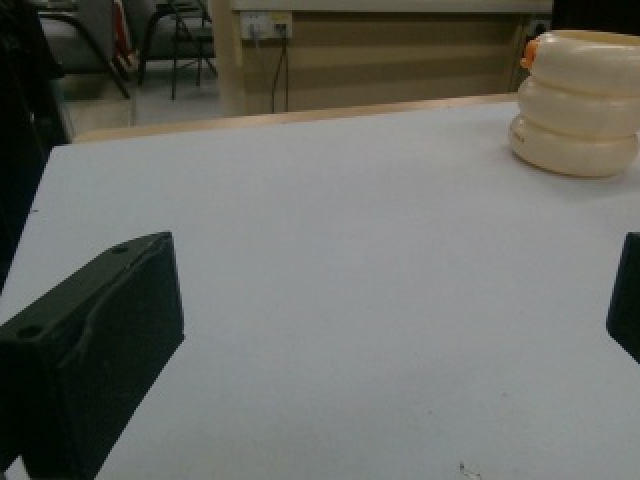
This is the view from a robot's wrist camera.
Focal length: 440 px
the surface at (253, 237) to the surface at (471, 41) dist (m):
1.779
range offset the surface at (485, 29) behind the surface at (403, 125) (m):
1.254
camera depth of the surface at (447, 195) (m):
0.318
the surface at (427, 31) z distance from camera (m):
1.643
